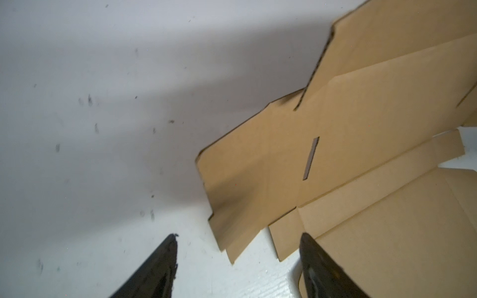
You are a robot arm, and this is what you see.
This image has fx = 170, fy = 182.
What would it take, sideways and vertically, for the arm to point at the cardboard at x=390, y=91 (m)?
0.120 to the right and 0.064 up

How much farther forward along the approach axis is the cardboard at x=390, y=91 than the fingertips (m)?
0.073

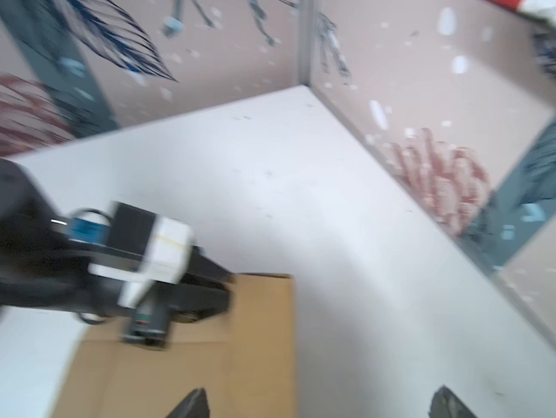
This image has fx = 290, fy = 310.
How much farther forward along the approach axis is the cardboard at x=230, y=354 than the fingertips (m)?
0.092

